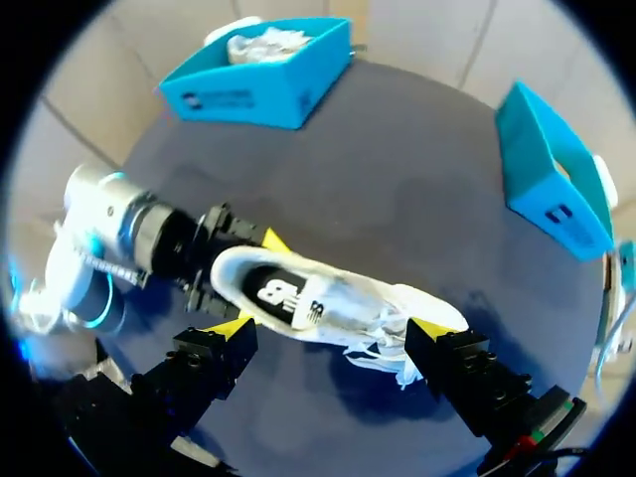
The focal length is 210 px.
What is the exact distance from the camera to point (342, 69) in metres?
0.370

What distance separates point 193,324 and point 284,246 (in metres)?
0.205

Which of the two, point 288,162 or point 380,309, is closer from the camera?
point 380,309

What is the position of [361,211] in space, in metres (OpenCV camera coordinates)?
(0.041, -0.047, 0.289)

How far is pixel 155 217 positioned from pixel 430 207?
339 millimetres

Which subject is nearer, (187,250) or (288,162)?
(187,250)

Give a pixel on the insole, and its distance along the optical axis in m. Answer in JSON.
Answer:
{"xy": [283, 296], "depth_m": 0.225}

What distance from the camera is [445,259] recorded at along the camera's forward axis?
26.7cm

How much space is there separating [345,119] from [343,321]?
0.339m

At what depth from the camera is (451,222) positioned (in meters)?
0.281

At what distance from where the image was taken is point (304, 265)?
0.668ft

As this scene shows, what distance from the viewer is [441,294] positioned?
10.07 inches

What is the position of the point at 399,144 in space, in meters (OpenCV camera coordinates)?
(0.117, -0.172, 0.318)

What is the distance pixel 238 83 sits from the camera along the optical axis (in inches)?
9.61

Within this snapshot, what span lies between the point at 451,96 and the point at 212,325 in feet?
2.252

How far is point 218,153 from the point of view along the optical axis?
333mm

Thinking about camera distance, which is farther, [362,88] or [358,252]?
[362,88]

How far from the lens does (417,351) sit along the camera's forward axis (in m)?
0.091
